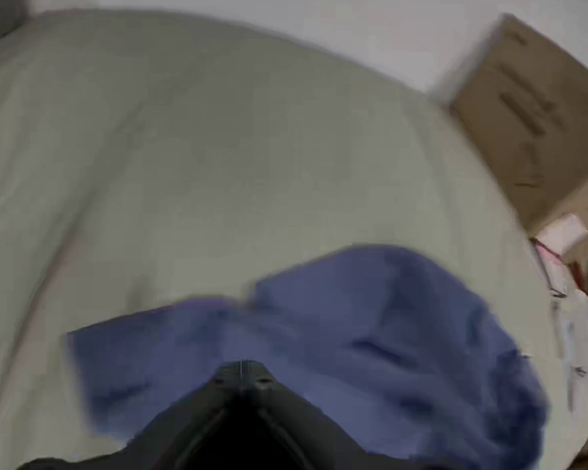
[request] How much farther than the spot at column 101, row 388 is the spot at column 278, row 278 from the camera in cm? Answer in a sentence.
[reply] Relative to the camera, the spot at column 278, row 278 is deeper than the spot at column 101, row 388 by 11.2 centimetres.
[request] Which is the more distant of the spot at column 417, row 253 and the spot at column 330, row 84? Answer in a sentence.
[reply] Between the spot at column 417, row 253 and the spot at column 330, row 84, the more distant from the lens is the spot at column 330, row 84.
[request] Give me the depth of the spot at column 370, row 243. Give it in cm. Answer in a sentence.
[reply] The spot at column 370, row 243 is at a depth of 33.7 centimetres.
[request] Between the spot at column 31, row 109 and the spot at column 66, row 188, which is nearer the lens? Answer in a sentence.
[reply] Of the spot at column 66, row 188 and the spot at column 31, row 109, the shallower in depth is the spot at column 66, row 188.
[request] Can you estimate how far the spot at column 330, row 84 is from the spot at column 278, row 278 in cm? Answer in a sentence.
[reply] The distance from the spot at column 278, row 278 to the spot at column 330, row 84 is 51.5 centimetres.
[request] how far between the spot at column 417, row 253 and the spot at column 66, row 188
Give it in cm. Answer in a sentence.
[reply] The vector from the spot at column 417, row 253 to the spot at column 66, row 188 has a length of 40.5 centimetres.
